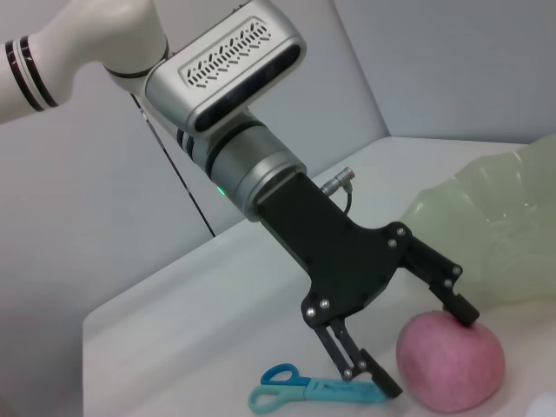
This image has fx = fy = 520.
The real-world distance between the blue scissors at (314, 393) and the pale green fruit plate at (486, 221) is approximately 23.5 cm.
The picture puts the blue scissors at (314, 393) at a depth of 40.7 cm.
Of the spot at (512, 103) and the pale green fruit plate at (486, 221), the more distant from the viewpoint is the spot at (512, 103).
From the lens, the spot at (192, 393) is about 49.3 cm away.
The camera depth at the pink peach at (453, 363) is 32.1 cm.
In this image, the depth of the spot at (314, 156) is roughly 92.0 cm.
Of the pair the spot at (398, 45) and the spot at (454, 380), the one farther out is the spot at (398, 45).
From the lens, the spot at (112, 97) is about 79.1 cm away.
